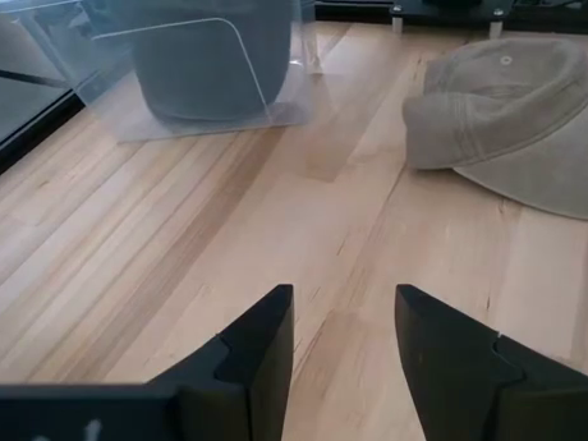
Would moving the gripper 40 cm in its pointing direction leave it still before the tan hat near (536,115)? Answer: nope
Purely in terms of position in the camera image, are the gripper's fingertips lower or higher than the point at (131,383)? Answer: The gripper's fingertips are higher in the camera image.
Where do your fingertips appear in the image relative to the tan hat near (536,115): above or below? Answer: The fingertips appear below the tan hat near (536,115) in the image.
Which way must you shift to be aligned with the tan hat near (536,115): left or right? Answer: With the gripper as reference, the tan hat near (536,115) sits to the right.
